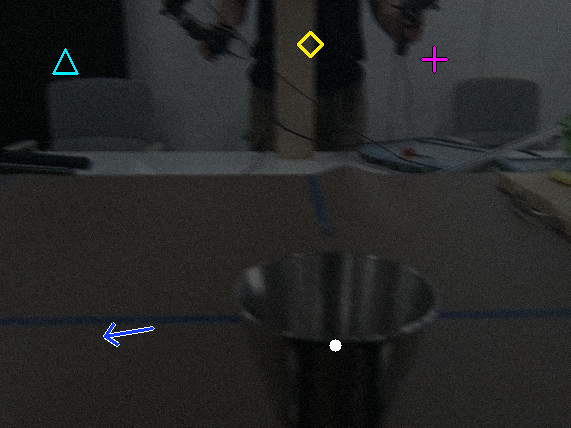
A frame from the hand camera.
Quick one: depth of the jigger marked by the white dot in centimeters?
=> 10.2
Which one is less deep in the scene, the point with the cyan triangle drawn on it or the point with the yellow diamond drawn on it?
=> point with the yellow diamond drawn on it
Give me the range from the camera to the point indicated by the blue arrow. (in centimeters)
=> 32.9
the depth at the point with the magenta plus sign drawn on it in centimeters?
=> 253.1
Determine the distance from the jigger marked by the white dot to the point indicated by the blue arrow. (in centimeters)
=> 26.2
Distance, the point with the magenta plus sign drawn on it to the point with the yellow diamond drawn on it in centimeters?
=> 148.1
